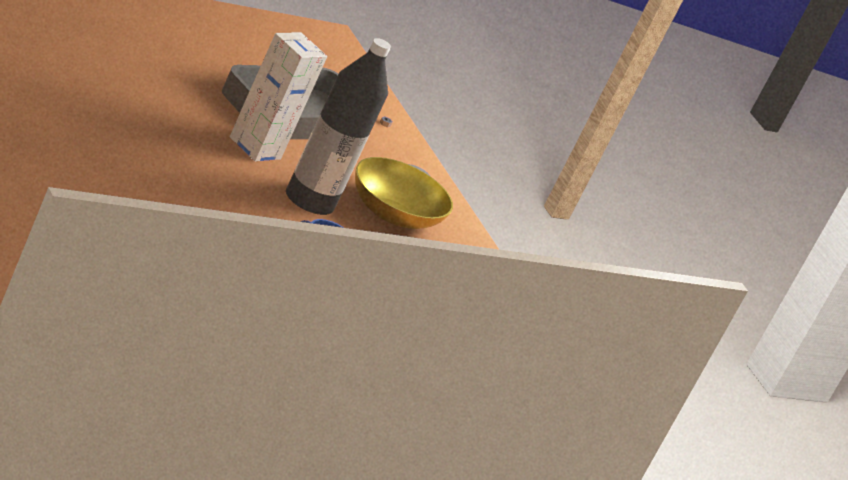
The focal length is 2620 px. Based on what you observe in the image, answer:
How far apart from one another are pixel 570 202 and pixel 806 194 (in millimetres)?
1028

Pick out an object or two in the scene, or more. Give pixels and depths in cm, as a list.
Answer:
- bottle (341, 132): 425.6 cm
- box (278, 96): 434.7 cm

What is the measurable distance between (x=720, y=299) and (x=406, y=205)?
0.744 metres

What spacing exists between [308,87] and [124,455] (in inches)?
36.83

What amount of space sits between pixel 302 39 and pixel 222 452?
2.983ft

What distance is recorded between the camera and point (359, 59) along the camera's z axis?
4.238 meters

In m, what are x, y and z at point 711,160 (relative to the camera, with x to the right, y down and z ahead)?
(0.765, -0.211, 6.958)

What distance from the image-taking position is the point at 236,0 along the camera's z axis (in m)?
6.569

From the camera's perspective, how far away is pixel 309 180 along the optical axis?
4304 millimetres

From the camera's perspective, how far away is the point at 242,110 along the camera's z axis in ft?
14.460

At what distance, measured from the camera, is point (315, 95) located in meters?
4.700

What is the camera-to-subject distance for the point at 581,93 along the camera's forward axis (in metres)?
6.977

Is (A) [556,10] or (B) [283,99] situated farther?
(A) [556,10]

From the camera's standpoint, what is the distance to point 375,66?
4.225 meters

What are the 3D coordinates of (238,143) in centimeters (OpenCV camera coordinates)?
(-31.3, -16.3, 442.0)

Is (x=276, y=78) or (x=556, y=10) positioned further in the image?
(x=556, y=10)

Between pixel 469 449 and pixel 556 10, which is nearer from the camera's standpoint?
pixel 469 449

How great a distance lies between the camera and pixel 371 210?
172.83 inches
